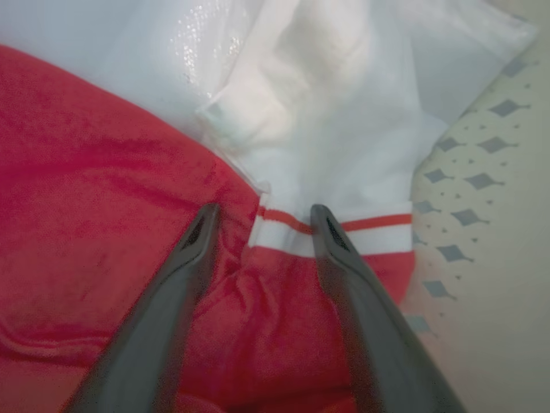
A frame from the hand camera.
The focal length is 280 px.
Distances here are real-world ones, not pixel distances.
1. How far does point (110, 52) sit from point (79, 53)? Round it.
1 centimeter
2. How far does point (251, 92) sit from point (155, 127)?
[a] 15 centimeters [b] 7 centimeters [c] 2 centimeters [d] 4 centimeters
[d]
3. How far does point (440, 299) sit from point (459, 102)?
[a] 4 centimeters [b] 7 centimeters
[b]
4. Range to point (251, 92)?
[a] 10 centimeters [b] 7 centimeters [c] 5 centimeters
[a]
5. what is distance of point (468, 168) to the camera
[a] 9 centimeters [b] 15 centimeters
[a]
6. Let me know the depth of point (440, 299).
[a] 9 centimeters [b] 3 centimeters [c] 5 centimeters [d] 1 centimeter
[a]
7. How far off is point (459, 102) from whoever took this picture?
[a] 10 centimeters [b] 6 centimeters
[a]
